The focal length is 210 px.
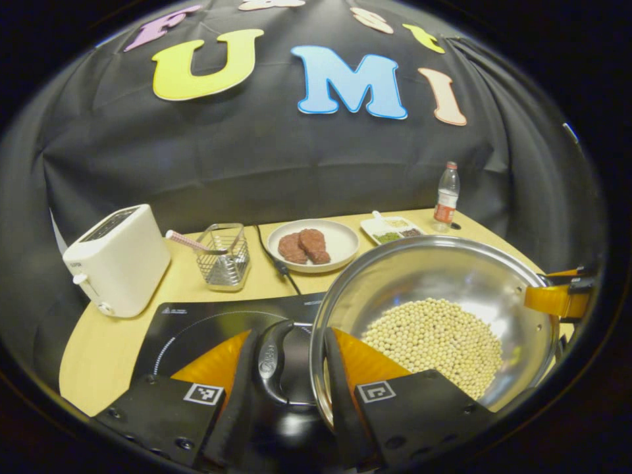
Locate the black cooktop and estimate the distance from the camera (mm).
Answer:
(195, 323), 220 mm

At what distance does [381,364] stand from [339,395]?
0.034m

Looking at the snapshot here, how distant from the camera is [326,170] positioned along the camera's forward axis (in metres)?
0.590

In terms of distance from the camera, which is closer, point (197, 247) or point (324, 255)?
point (197, 247)

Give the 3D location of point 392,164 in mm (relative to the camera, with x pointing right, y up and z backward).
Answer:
(256, 267, -622)

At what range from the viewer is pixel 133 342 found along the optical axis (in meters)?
0.214

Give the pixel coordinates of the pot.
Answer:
[438, 283]

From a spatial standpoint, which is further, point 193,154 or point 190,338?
point 193,154

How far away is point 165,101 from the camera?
336 millimetres

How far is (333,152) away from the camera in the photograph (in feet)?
1.853

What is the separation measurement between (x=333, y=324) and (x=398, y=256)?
0.378 ft

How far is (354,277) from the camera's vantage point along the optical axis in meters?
0.194

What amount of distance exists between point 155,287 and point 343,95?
74.9 centimetres

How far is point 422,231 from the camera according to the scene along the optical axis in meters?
0.553

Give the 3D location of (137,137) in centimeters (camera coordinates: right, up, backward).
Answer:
(-47.7, 32.5, -35.8)

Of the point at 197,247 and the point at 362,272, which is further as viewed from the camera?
the point at 197,247

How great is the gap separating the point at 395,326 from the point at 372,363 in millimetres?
127

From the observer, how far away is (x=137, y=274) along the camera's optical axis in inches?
11.34

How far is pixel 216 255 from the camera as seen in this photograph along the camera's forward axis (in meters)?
0.325
